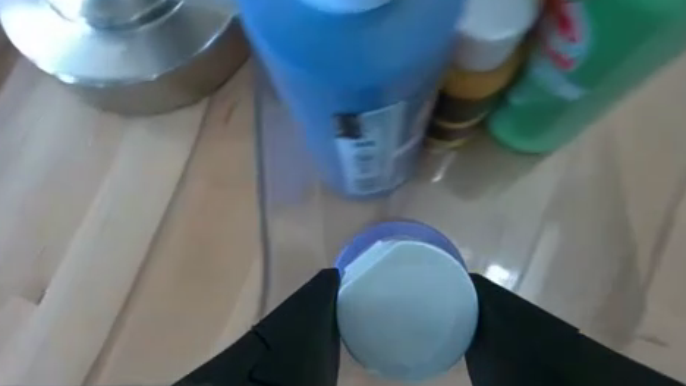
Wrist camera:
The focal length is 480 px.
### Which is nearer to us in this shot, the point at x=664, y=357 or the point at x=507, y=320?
point at x=507, y=320

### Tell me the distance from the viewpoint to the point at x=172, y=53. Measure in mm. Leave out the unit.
221

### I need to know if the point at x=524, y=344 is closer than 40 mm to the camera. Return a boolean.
False

